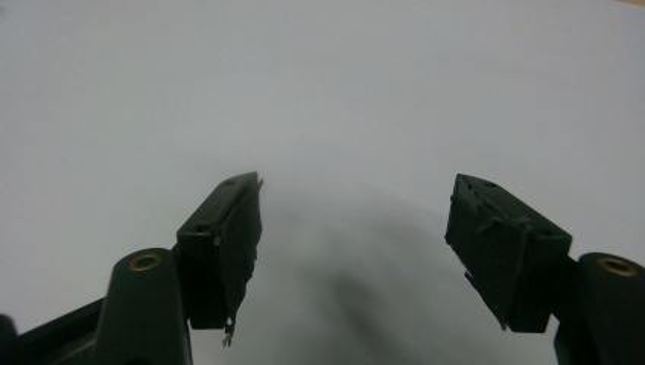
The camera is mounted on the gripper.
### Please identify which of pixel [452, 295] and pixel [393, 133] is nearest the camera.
pixel [452, 295]

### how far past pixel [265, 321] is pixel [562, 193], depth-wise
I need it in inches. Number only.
1.4

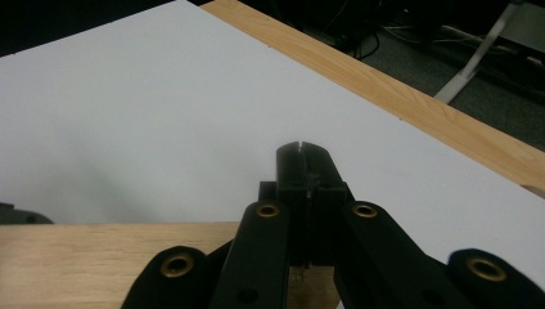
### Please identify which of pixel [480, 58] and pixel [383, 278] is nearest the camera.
pixel [383, 278]

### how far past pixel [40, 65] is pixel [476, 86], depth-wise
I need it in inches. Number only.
44.6

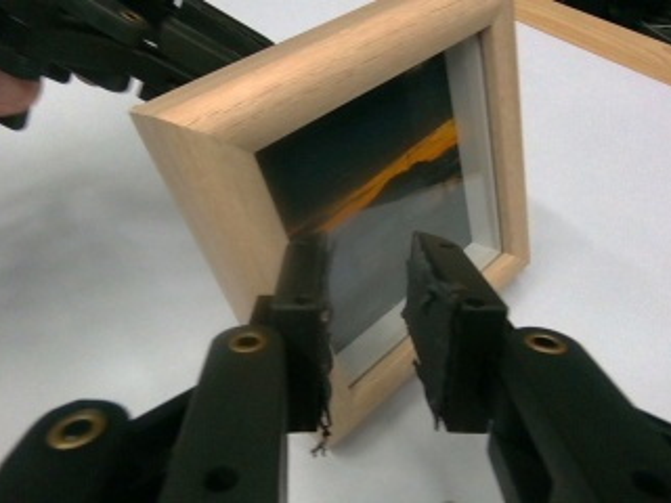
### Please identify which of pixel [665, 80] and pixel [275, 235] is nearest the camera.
pixel [275, 235]

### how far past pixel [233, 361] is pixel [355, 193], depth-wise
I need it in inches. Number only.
3.1

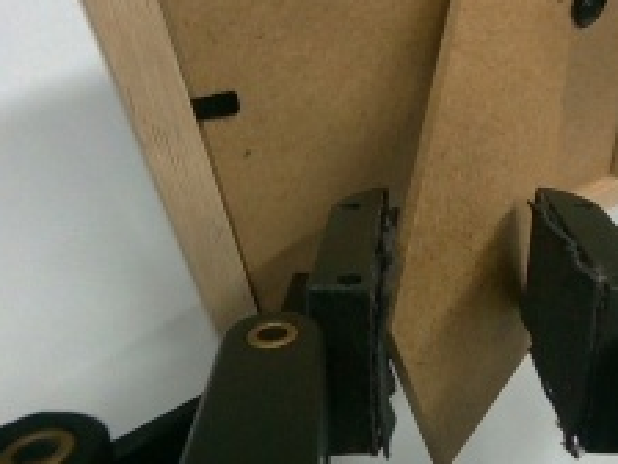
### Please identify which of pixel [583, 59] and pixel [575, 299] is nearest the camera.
pixel [575, 299]

